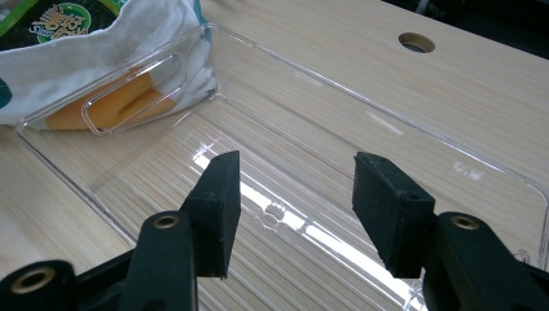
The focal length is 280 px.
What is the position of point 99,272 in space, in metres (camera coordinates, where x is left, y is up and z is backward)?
(0.039, -0.026, -0.063)

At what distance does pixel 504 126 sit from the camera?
0.962ft

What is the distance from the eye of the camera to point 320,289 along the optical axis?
0.186 metres

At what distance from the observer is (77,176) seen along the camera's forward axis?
0.224m

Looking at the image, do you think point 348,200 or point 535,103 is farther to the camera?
point 535,103

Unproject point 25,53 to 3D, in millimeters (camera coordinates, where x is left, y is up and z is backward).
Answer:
(148, 60, -167)

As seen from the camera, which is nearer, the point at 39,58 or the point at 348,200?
the point at 39,58

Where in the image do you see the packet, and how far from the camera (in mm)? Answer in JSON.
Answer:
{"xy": [55, 16], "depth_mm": 260}

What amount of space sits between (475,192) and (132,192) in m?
0.286

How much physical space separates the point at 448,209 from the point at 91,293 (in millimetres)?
249

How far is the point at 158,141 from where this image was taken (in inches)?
9.86

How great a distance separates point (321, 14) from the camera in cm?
40.9

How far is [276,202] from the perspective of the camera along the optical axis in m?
0.222

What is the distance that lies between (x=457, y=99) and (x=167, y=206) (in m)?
0.322

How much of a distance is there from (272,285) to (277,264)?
14 mm

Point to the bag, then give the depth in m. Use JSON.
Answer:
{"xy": [78, 71], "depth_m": 0.186}

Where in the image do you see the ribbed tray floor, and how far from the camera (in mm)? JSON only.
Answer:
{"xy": [161, 180], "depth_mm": 228}

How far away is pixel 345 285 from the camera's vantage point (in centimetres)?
18.8

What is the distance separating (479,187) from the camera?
245mm

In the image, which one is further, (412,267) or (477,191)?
(477,191)
